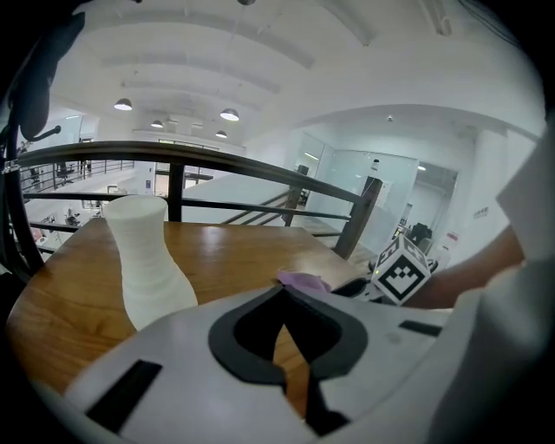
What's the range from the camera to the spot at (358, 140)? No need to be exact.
2.92m
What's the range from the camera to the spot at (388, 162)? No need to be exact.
2.44m
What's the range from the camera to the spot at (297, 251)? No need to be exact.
0.49m
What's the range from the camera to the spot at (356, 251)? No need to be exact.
2.73m
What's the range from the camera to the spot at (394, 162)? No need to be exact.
2.34m
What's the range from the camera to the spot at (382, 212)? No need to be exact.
2.67m
